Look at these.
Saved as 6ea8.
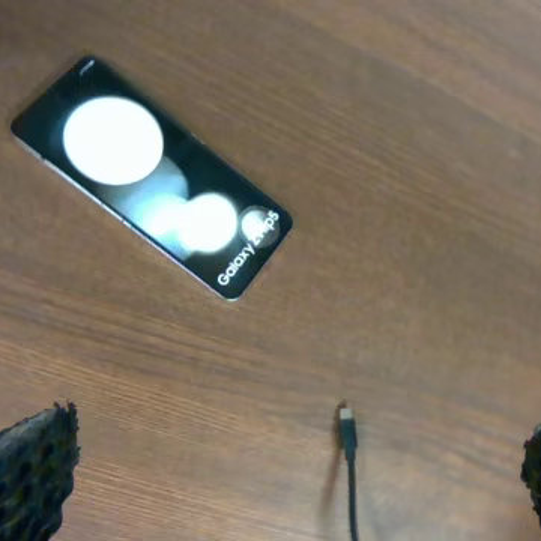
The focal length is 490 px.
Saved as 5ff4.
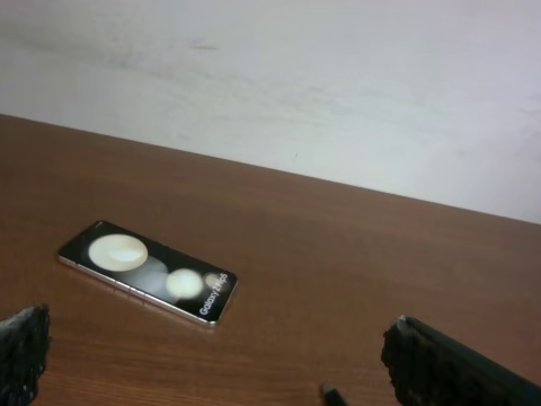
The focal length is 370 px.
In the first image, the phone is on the left.
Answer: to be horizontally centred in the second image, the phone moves right.
